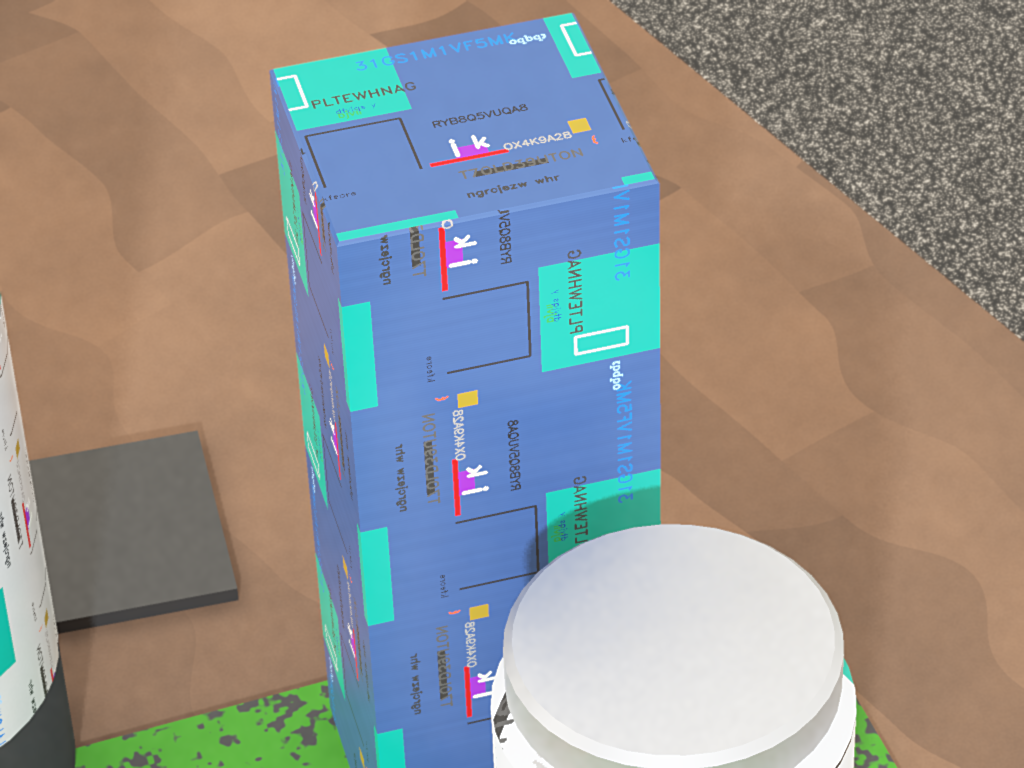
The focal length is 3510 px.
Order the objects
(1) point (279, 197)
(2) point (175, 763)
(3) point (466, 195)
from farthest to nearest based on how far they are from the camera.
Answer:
(1) point (279, 197)
(2) point (175, 763)
(3) point (466, 195)

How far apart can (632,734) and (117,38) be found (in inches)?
19.48

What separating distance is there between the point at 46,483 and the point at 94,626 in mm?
57

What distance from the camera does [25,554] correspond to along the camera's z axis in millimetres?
859

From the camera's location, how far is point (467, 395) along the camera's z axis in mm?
786

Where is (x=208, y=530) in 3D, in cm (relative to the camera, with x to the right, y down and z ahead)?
(-8.5, 4.1, 98.7)

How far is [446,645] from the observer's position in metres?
0.84

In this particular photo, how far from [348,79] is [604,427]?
0.10 meters

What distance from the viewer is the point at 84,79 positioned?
3.795 ft

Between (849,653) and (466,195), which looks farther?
(849,653)

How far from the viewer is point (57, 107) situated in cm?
114.6

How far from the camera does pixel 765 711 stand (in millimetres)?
748

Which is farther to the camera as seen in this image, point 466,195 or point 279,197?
point 279,197

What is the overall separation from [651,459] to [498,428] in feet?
0.14

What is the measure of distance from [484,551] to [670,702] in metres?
0.08

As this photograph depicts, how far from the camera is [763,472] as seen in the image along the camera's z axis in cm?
100.5

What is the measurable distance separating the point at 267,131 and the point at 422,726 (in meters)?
0.33

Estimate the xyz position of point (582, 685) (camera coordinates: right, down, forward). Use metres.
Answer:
(0.015, 0.065, 0.756)

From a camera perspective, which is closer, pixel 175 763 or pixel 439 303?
pixel 439 303

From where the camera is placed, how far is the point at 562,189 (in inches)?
29.91

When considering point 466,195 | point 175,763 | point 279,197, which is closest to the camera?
point 466,195

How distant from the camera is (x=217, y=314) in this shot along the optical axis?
1.06 metres

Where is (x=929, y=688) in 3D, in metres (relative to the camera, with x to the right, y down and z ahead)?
(0.112, 0.082, 0.939)
